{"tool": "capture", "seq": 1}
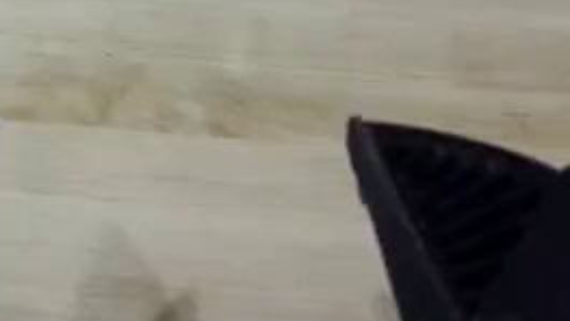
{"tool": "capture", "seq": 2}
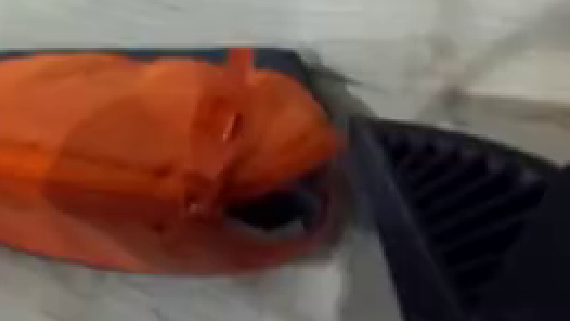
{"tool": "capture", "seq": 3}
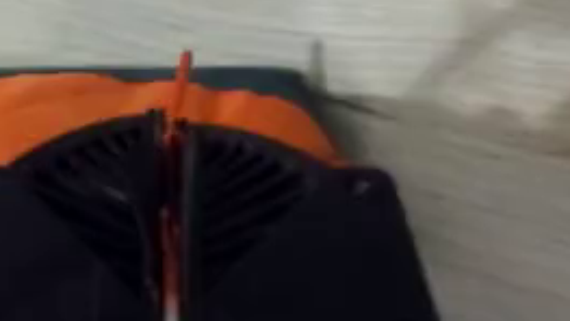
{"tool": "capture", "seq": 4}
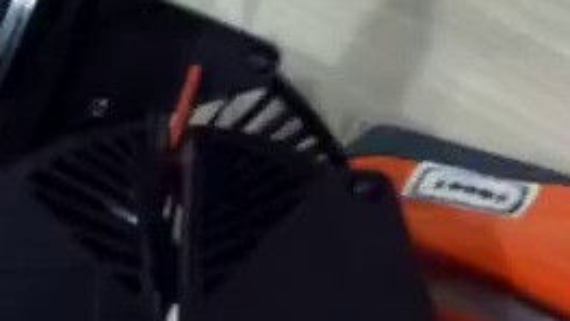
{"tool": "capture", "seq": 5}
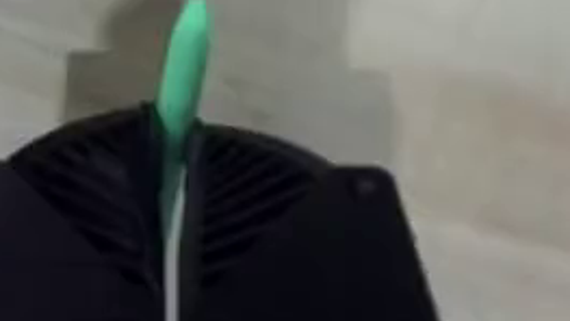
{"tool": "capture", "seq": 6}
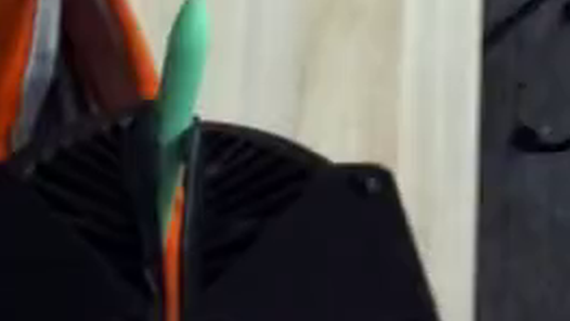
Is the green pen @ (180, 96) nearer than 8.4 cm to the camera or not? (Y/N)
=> N
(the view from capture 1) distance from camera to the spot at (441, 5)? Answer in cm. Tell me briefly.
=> 54.0 cm.
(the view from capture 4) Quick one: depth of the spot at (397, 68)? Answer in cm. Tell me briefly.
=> The depth is 33.6 cm.
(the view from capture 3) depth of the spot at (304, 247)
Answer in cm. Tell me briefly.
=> Maybe 13.8 cm.
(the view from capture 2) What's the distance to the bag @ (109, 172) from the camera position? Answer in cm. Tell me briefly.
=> 24.6 cm from the camera.
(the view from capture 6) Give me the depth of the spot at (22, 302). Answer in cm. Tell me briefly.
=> It's 12.7 cm away.
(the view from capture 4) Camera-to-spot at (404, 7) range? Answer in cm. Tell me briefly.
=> 34.1 cm from the camera.
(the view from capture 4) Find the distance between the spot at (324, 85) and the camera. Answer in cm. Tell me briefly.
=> 34.8 cm or so.
